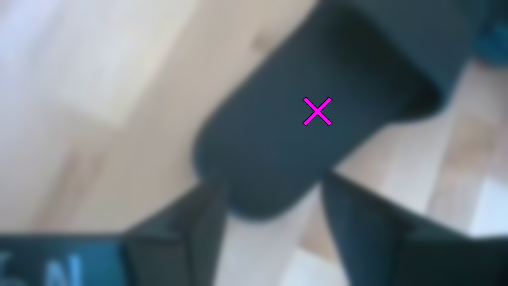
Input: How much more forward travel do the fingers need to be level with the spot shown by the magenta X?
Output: Approximately 8.7 cm
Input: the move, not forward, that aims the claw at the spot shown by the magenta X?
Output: Right 3.6 cm, then up 1.1 cm
